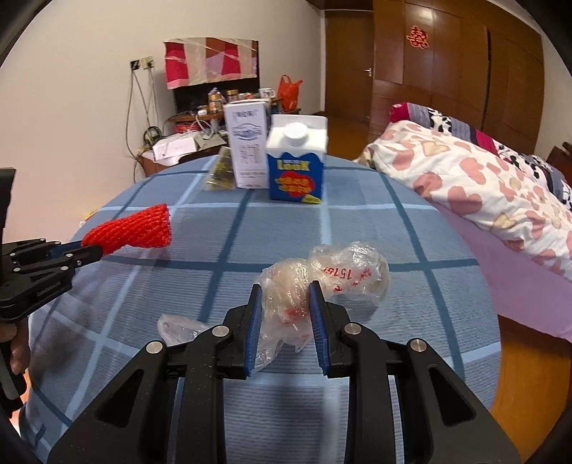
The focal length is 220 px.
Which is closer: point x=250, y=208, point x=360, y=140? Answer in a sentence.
Pretty sure it's point x=250, y=208.
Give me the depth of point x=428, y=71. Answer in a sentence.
The depth is 1799 mm.
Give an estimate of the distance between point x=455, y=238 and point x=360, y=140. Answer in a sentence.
The distance is about 2762 mm.
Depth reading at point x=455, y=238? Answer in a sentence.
I'd estimate 217 mm.
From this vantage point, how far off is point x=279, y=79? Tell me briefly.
2233 mm, roughly.
